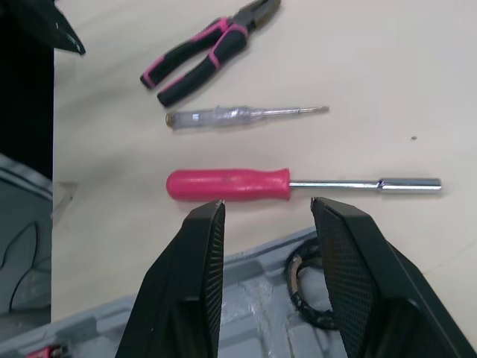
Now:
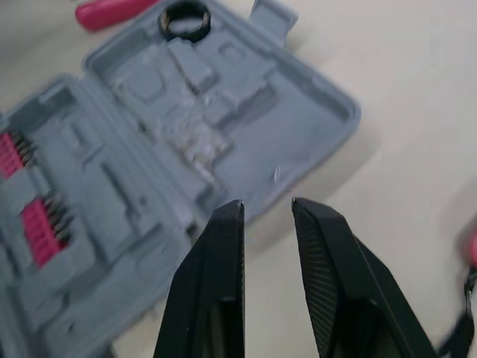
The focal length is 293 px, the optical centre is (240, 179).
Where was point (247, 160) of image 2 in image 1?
out of view
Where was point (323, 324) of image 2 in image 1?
on the gripper
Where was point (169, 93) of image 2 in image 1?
out of view
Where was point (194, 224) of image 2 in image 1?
out of view
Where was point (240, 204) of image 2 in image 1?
on the gripper
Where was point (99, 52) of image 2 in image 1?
hidden
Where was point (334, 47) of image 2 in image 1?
out of view
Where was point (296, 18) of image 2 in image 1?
out of view
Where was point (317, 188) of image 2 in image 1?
out of view
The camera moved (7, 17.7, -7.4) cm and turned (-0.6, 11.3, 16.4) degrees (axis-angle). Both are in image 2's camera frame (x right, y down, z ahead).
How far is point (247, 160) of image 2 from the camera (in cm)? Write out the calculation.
In image 1: out of view, so can't triangulate
Estimated depth: about 19.2 cm
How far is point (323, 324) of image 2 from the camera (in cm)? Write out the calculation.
In image 1: it moves with the camera, so can't triangulate
Estimated depth: about 6.7 cm
